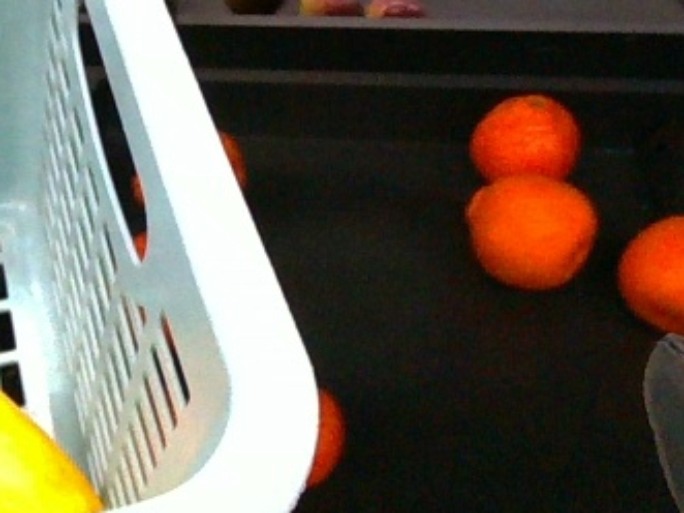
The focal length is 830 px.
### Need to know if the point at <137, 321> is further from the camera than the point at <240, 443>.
Yes

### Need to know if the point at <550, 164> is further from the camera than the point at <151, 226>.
Yes

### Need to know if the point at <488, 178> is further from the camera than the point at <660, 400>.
Yes

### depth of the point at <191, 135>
That's 0.198 metres.

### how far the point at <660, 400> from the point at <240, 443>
Best guess: 0.074 metres.

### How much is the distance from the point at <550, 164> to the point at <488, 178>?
Close to 0.057 metres.

